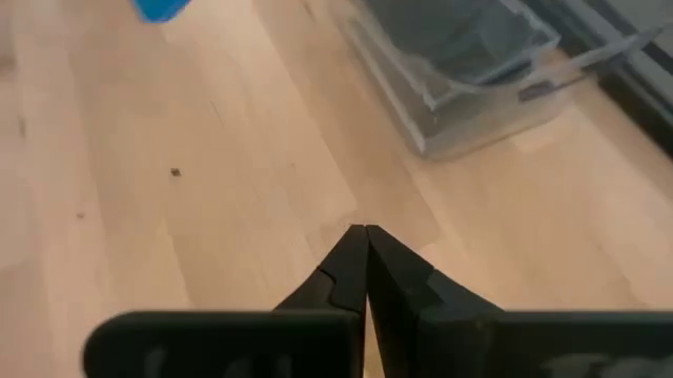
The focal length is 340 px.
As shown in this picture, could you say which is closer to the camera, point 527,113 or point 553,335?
point 553,335

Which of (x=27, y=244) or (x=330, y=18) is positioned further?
(x=330, y=18)

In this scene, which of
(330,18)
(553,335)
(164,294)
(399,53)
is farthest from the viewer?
(330,18)

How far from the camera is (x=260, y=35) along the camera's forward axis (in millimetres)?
340

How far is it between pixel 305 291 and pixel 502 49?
0.29m

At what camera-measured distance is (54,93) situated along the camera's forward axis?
32.0 centimetres

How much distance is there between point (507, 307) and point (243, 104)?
0.869 ft

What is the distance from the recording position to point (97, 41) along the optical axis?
34.4cm

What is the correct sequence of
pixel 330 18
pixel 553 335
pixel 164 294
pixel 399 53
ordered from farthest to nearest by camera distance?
pixel 330 18 > pixel 399 53 > pixel 164 294 > pixel 553 335

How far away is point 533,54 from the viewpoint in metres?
0.28

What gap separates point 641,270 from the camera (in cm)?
23.9

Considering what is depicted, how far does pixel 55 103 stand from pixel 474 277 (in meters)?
0.39

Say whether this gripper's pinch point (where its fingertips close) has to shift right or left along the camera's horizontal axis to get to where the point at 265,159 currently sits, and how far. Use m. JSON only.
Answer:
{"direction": "left", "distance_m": 0.068}

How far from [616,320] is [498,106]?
269 mm

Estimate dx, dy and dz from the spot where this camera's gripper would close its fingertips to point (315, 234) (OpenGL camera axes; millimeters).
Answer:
(-24, -16, -148)

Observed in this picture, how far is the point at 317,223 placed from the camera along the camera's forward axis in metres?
0.26

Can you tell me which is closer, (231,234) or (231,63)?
(231,234)

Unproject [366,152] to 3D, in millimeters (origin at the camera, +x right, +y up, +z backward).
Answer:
(26, 29, -283)

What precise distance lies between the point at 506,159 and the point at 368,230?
0.725 ft

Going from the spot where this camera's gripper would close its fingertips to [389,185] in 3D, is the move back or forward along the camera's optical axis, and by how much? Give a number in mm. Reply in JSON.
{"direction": "forward", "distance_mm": 162}

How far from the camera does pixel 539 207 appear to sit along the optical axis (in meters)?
0.26

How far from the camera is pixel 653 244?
0.808ft

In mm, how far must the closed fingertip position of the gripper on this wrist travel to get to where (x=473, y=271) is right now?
166

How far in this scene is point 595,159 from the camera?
10.81 inches

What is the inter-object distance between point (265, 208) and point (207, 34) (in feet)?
0.66

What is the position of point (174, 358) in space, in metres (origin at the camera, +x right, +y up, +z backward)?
(-0.017, -0.018, -0.036)

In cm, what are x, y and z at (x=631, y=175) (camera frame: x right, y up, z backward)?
(23.5, 1.0, -26.8)
